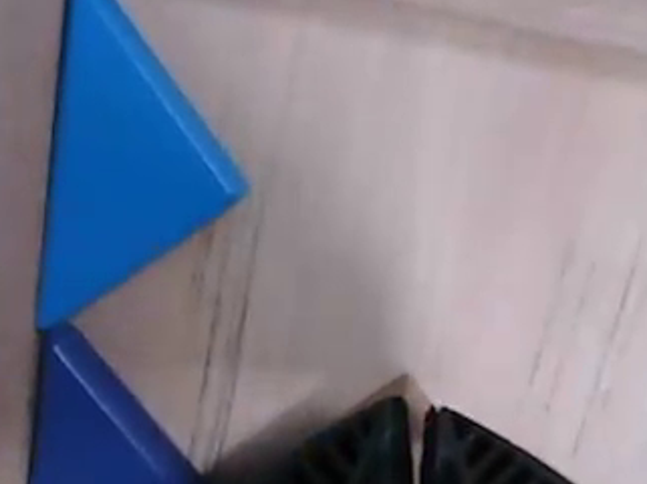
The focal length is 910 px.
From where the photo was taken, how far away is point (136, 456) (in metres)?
0.134

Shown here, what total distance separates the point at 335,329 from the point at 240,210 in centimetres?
2.2

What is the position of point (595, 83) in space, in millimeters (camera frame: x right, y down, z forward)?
(38, -22, 125)

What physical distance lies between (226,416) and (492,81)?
63 millimetres

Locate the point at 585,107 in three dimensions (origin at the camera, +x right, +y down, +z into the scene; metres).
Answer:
(0.037, -0.019, 0.127)

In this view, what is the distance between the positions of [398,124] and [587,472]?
0.061m

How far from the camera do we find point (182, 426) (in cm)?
14.0

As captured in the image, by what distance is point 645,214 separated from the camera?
0.129 meters

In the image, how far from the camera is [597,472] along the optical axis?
13.5 cm

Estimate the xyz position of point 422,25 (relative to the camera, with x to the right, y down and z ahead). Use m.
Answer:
(0.014, -0.030, 0.127)

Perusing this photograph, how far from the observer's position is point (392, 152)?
0.432ft

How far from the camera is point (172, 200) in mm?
128

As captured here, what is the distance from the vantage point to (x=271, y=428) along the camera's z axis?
5.46 inches

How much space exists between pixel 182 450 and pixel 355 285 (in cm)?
3.6

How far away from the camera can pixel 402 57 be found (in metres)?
0.128

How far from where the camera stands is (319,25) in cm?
12.8

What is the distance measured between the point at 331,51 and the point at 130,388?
57 mm
